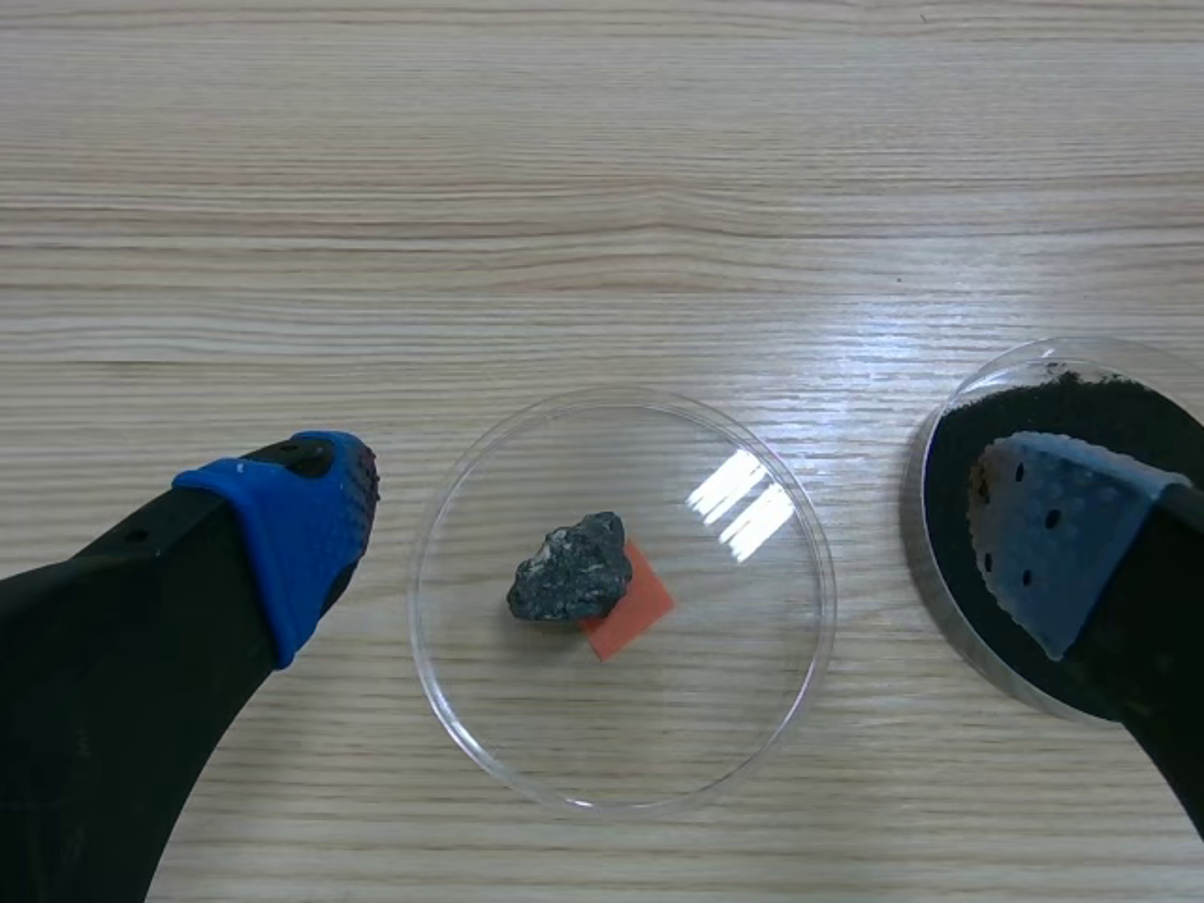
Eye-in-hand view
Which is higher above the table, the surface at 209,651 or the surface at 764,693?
The surface at 209,651.
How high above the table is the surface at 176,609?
0.099 meters.
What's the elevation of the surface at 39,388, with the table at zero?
0.000 meters.
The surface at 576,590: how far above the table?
0.017 meters.
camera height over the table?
0.175 meters.
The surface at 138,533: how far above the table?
0.100 meters.
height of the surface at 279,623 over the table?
0.080 meters.
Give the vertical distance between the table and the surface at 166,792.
0.093 meters.
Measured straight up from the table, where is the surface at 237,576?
0.090 meters.
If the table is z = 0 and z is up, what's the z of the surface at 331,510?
0.077 meters.
